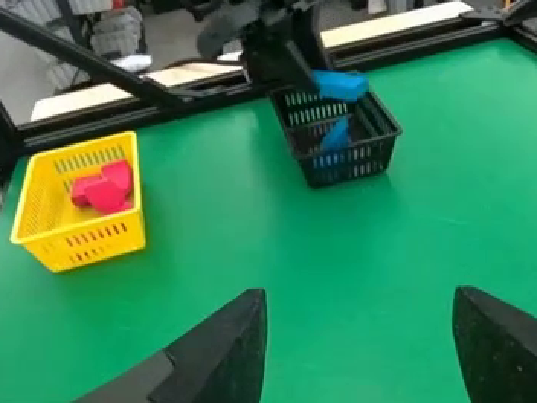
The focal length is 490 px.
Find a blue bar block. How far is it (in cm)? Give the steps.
Position in the image: (344, 87)
Edge pixels: (318, 84), (368, 90)
Span in pixels = √((368 - 318)² + (90 - 84)²) = 50 px
Physical span ≈ 4.7 cm
Distance = focal length × physical span / span in pixels = 490 × 4.7 / 50 = 46.1 cm
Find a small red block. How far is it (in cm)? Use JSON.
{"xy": [116, 171], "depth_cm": 52.1}
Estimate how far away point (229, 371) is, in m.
0.074
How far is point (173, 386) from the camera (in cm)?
6.2
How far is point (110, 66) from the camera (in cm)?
59.9
